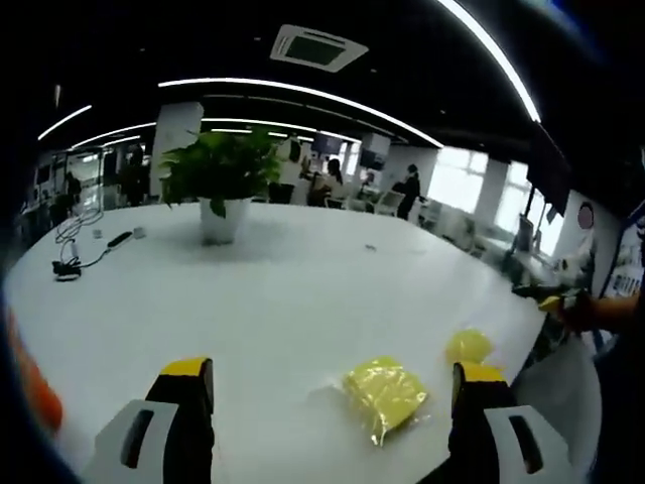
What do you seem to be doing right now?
I seem to be reaching with my gripper toward the yellow items near the edge of the table.

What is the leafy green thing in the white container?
It is a potted plant.

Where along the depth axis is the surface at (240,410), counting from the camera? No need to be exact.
Roughly 0.17 metres.

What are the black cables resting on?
The black cables are resting on the white table.

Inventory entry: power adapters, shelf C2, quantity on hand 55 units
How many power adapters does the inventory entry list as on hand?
The entry lists 55 units on hand.

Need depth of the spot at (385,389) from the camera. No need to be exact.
It's roughly 0.20 metres from the lens.

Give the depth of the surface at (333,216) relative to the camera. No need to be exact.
Maybe 1.06 metres.

